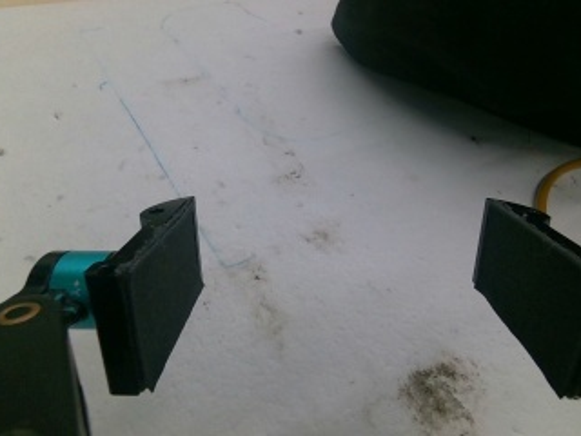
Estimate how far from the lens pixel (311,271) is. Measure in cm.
approx. 15.8 cm
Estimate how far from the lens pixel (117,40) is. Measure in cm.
approx. 26.9 cm
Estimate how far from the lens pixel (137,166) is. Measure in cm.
approx. 18.7 cm
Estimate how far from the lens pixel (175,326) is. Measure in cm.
approx. 8.8 cm
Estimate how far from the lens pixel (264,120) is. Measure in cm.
approx. 22.5 cm
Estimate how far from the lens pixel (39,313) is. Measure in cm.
approx. 6.5 cm
